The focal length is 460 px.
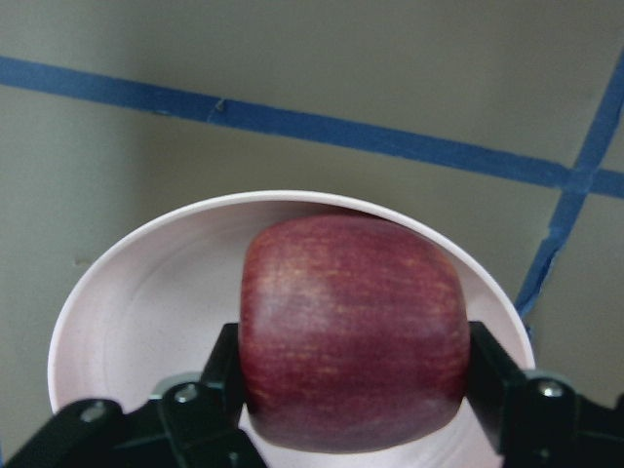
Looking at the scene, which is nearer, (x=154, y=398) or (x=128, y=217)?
(x=154, y=398)

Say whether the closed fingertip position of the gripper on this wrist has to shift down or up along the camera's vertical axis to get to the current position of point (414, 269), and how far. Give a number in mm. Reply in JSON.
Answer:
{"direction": "up", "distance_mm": 28}

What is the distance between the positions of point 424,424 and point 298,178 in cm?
9.5

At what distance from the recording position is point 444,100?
0.532 feet

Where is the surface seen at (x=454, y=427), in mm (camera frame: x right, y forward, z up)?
(62, 209, -90)

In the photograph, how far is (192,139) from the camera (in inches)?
6.66

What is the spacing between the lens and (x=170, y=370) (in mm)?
204

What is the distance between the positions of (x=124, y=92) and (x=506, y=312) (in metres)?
0.158

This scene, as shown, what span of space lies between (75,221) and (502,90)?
0.560 feet

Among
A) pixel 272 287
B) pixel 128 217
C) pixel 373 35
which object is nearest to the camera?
pixel 272 287

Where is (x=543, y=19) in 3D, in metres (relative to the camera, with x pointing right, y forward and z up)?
(0.074, 0.151, 0.071)

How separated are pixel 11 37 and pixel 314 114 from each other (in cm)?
10.8

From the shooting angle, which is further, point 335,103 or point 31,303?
point 31,303

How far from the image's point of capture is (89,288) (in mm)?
164

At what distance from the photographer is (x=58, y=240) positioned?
0.187 metres

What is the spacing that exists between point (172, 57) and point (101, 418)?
0.118 metres

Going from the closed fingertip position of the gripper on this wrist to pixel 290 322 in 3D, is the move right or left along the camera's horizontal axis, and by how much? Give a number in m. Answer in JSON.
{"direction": "left", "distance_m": 0.019}

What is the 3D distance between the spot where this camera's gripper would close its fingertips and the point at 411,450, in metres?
0.096

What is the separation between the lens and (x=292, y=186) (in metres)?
0.176

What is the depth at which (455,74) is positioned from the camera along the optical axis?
6.25 inches

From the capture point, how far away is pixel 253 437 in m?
0.217

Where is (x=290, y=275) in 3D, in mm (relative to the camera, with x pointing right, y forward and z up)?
(-8, 126, -12)

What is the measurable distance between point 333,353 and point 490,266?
0.319ft

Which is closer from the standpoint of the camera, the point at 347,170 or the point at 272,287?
the point at 272,287

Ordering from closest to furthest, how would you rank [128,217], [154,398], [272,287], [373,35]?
[154,398]
[272,287]
[373,35]
[128,217]

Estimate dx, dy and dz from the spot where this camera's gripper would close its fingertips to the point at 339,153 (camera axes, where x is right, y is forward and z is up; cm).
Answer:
(-0.4, 1.1, 6.8)

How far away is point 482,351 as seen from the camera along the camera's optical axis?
12.8 cm
